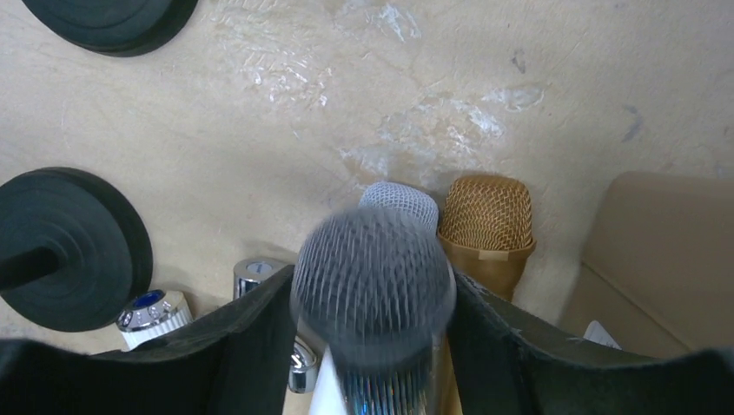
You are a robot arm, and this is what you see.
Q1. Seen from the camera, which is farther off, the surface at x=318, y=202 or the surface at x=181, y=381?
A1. The surface at x=318, y=202.

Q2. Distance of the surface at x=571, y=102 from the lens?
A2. About 0.201 meters.

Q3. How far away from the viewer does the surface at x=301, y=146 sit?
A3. About 0.223 meters.

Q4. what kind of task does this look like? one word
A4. Grasping

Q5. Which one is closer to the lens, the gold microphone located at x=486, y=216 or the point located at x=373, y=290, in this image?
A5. The point located at x=373, y=290.

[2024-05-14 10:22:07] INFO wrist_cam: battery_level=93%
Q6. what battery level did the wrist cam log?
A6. The wrist cam logged a battery level of 93%.

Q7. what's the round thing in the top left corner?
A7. a black disc-shaped base

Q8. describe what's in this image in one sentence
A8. A dark gripper is over a worn beige surface with several microphones, round black bases, some metal cylinders and a tan box-like object on the right.

